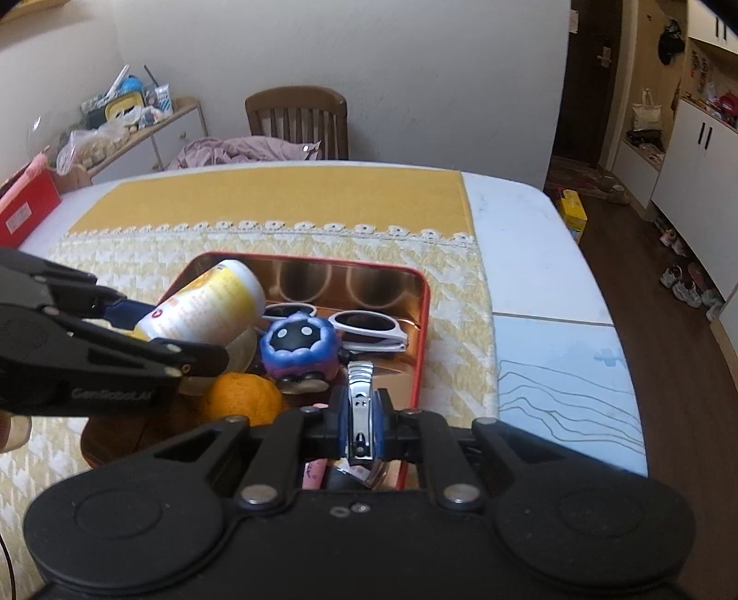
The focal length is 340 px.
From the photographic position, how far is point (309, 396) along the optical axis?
21.0cm

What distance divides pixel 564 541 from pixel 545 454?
0.108 ft

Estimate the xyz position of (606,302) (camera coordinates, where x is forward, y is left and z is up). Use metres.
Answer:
(1.250, -1.088, 0.060)

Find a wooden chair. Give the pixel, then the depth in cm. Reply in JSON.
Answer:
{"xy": [296, 120], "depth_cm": 101.9}

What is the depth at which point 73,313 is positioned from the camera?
139 mm

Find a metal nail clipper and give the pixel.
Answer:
(360, 406)

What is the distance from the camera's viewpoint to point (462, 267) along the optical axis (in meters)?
0.317

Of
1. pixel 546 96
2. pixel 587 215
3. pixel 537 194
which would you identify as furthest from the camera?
pixel 587 215

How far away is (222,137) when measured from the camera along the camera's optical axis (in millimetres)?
1125

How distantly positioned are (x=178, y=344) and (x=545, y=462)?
16.0cm

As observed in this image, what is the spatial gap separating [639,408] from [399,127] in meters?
1.321

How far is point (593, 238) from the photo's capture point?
5.134 feet

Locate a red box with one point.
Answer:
(24, 208)

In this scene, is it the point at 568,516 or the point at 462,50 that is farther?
the point at 462,50

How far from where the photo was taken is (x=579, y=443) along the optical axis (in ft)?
0.643

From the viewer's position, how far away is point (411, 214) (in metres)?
0.380

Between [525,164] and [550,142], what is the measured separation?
0.426 ft

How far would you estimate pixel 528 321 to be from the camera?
0.273m

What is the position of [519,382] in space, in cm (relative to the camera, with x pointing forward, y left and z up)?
(23.5, -11.7, -5.0)

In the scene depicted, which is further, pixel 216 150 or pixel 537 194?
pixel 216 150

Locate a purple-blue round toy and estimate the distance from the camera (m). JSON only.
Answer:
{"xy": [300, 343], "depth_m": 0.198}
